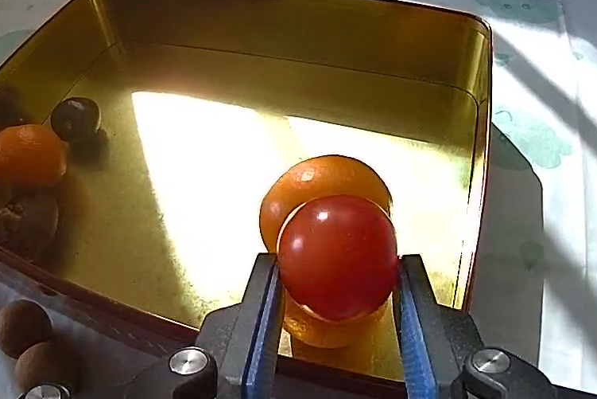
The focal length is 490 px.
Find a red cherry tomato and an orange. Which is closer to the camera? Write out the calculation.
Red cherry tomato: pixel (338, 248), depth ≈ 10.5 cm
Orange: pixel (320, 175), depth ≈ 14.5 cm
Depths: 10.5 < 14.5
Closer: red cherry tomato
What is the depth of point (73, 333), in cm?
16.8
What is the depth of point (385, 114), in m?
0.247
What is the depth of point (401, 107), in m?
0.250
